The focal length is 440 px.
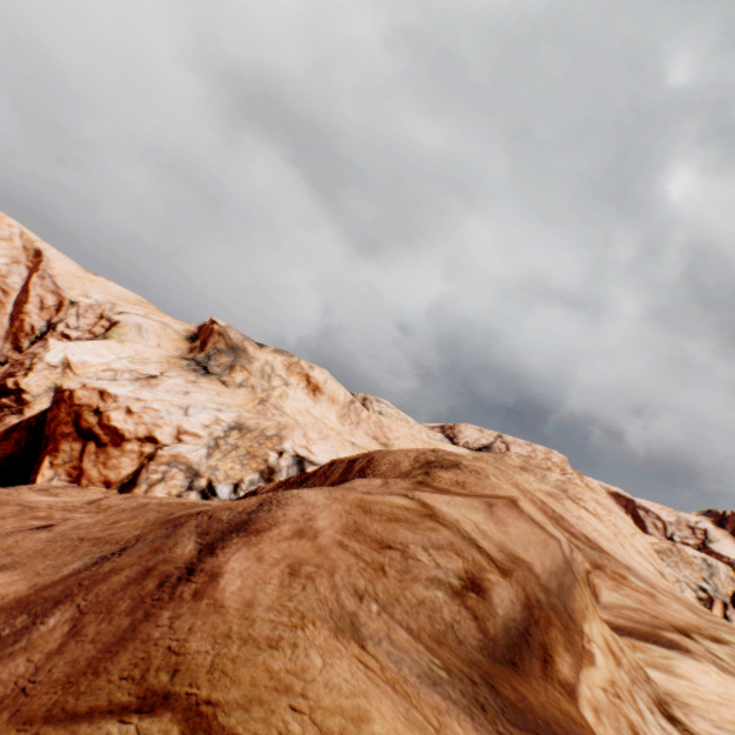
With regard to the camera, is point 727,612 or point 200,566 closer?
point 200,566

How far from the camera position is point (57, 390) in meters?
23.6

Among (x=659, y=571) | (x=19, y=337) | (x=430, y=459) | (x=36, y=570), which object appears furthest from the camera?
(x=19, y=337)

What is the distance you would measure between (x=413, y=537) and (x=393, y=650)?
5.46ft

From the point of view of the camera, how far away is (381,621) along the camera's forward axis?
145 inches

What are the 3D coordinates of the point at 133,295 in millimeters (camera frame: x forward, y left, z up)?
(42170, 22712, 6784)

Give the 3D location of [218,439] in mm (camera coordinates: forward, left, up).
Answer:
(24630, 8461, -4145)

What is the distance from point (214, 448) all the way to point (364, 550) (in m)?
21.3

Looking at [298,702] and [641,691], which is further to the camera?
[641,691]

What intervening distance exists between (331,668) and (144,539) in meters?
3.48

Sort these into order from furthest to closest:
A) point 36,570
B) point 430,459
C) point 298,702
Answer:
1. point 430,459
2. point 36,570
3. point 298,702

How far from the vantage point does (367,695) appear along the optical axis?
8.14 feet

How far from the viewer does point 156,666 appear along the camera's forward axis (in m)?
2.76

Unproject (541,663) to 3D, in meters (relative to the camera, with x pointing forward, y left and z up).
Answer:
(4.17, -1.64, -2.83)

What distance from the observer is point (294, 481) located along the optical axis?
11685 mm

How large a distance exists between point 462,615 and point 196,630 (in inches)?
97.5

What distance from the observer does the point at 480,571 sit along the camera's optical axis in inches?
185

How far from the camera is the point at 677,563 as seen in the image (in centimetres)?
4427

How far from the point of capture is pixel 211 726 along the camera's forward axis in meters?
2.26

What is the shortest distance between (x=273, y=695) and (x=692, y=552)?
195 feet

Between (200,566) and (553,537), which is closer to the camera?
(200,566)

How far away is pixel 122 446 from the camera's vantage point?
22631 millimetres

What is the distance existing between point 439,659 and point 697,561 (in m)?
55.0
